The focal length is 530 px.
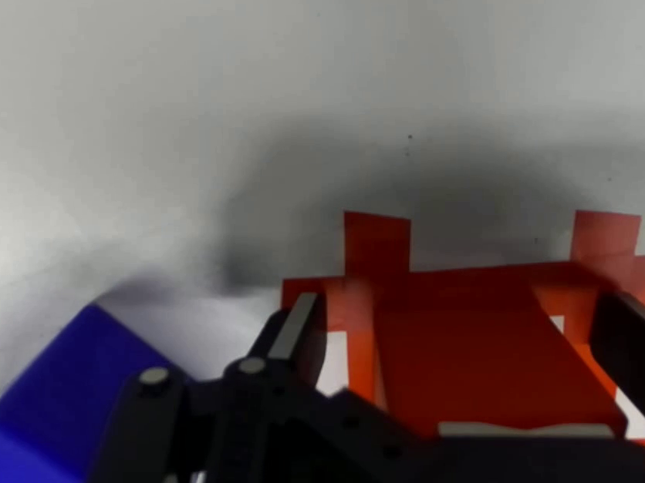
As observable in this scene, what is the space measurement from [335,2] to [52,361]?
0.358 ft

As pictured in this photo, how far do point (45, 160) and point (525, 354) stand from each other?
5.16 inches

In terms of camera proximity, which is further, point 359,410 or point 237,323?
point 237,323

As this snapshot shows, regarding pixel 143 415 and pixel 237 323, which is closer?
pixel 143 415

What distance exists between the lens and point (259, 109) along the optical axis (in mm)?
133

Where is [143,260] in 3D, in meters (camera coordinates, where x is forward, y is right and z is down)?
(0.149, -0.049, 0.005)

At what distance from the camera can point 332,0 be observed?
0.123 metres

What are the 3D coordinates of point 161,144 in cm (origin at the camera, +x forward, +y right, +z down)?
(13.7, -4.1, -2.5)

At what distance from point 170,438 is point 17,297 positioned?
8.8 cm

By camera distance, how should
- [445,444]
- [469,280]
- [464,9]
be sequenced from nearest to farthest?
[445,444], [464,9], [469,280]

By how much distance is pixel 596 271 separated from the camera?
0.147 m

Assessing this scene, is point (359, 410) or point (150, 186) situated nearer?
point (359, 410)

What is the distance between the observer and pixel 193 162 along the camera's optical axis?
0.138m

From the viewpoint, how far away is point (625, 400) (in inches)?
6.52

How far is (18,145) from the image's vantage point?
0.451ft

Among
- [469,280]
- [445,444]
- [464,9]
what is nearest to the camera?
[445,444]

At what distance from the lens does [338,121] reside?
0.437ft

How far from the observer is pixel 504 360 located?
0.127 m

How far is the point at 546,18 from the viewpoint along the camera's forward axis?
0.123 metres

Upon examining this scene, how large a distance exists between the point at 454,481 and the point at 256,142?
0.305ft

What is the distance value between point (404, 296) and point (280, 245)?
0.038 metres

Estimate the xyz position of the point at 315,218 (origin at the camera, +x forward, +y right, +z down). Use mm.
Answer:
(143, -2, -6)

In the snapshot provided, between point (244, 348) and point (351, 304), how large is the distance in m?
0.035
